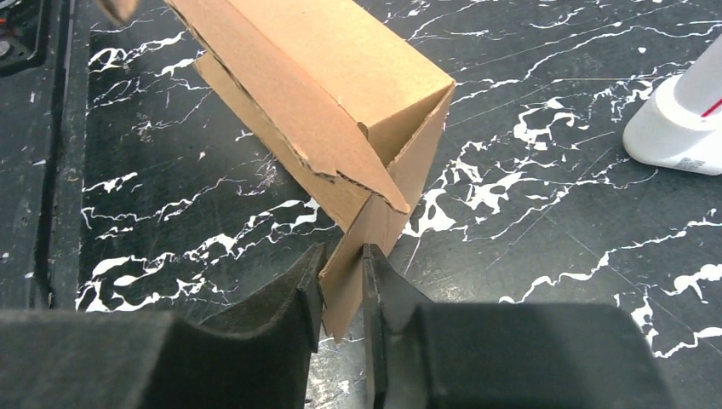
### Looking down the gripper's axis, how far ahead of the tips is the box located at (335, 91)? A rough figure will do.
5 centimeters.

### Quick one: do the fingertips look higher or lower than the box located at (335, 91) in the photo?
Lower.

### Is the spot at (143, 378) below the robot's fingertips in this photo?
Yep.

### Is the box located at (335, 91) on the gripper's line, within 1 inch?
Nope.

